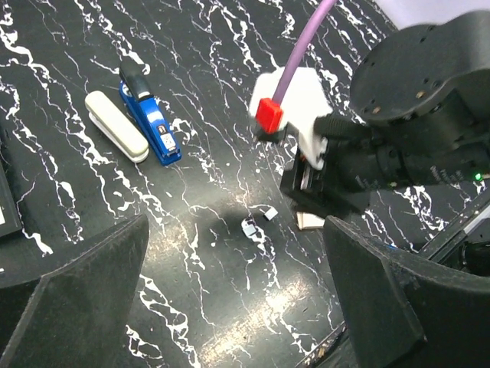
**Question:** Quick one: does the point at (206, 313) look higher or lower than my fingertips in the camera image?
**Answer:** lower

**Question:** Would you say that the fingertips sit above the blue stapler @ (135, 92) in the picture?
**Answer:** no

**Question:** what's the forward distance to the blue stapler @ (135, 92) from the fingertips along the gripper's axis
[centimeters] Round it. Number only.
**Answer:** 28

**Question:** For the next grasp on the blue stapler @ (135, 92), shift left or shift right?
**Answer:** left

